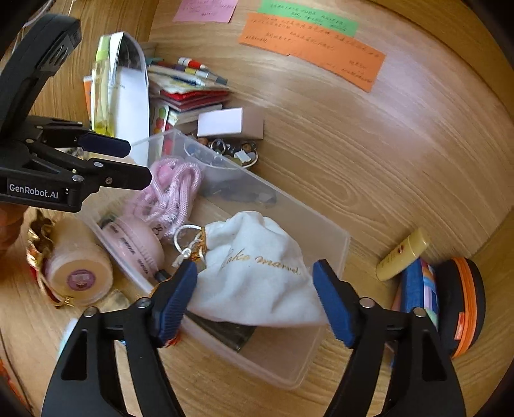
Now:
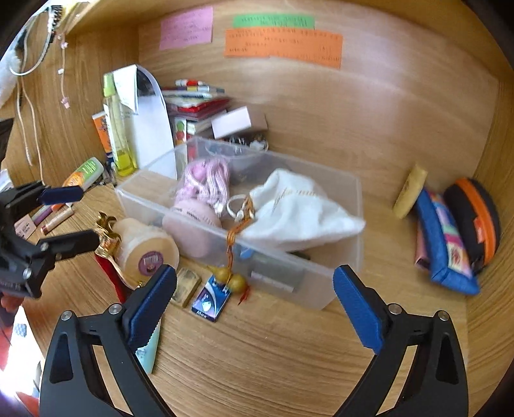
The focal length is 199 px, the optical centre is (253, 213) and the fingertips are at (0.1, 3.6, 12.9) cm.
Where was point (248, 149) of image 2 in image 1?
[229, 161]
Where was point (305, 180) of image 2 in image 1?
[274, 240]
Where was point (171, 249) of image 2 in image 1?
[104, 272]
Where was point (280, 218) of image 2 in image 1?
[224, 289]
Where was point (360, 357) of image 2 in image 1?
out of view
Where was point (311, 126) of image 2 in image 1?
[314, 149]
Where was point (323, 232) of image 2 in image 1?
[274, 321]
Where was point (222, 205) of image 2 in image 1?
[174, 227]
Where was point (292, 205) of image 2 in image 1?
[243, 276]
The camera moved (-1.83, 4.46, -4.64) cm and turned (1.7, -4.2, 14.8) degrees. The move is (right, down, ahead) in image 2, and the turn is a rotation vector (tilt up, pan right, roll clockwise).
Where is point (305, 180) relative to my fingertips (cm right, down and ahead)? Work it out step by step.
In image 1: (274, 240)
Lens distortion: small
Corrected for the turn = (274, 240) rotated by (-1.7, 4.2, -14.8) degrees = (296, 238)
Parallax in y = 238 - 180 = 58 px
Pixels from centre = 238 - 213 = 25 px
Depth = (focal length · move down - pixels from centre · move ahead) / parallax = (199 · 4.46 - 25 · (-4.64)) / 58 = (887.54 - (-116)) / 58 = 1003.54 / 58 = 17.3 cm
Right of the camera = (x - centre x) · depth / focal length = (305 - 253) · 17.3 / 199 = 4.5 cm
Down from the camera = (y - centre y) · depth / focal length = (180 - 213) · 17.3 / 199 = -2.9 cm
From the fingertips = (right, down, depth) - fingertips = (4.5, -2.9, 17.3) - (0.1, 3.6, 12.9) = (4.4, -6.5, 4.4) cm
Between the fingers? no
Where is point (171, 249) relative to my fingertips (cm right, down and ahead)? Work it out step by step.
In image 1: (104, 272)
Lens distortion: too large to triangulate
Estimated depth ≈ 17.5 cm
Right of the camera ≈ -7.8 cm
Down from the camera ≈ 3.5 cm
From the fingertips = (right, down, depth) - fingertips = (-7.8, 3.5, 17.5) - (0.1, 3.6, 12.9) = (-7.9, -0.1, 4.6) cm
Between the fingers? no
